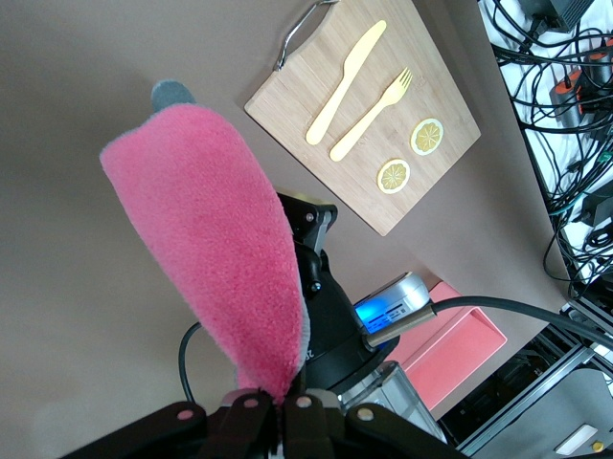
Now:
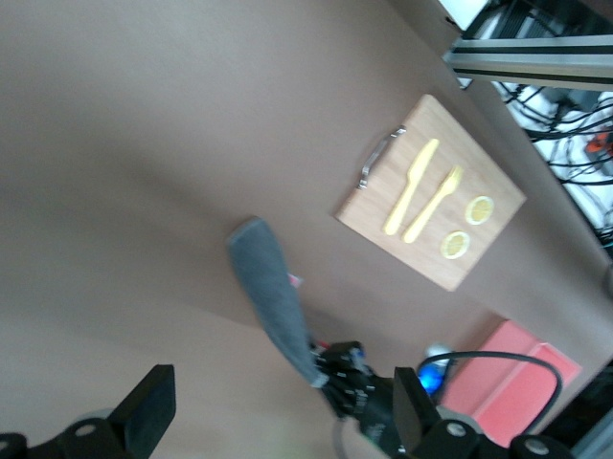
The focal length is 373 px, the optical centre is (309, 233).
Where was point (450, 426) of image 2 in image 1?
on the gripper
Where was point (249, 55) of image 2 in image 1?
out of view
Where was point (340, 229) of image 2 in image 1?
[249, 127]
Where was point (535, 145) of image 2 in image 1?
[502, 71]
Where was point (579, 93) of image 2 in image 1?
[562, 1]
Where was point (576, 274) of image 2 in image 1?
[518, 240]
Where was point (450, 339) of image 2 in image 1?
hidden
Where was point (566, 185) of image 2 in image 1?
[526, 132]
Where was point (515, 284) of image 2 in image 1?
[455, 240]
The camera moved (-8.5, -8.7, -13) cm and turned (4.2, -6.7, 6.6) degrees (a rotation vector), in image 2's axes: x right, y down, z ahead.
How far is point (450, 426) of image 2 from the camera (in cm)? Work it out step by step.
Same point in image 1: it moves with the camera, so can't triangulate
Depth ≈ 10.5 cm
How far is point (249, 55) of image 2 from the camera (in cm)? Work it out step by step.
Same point in image 1: out of view, so can't triangulate
Depth ≈ 45.5 cm
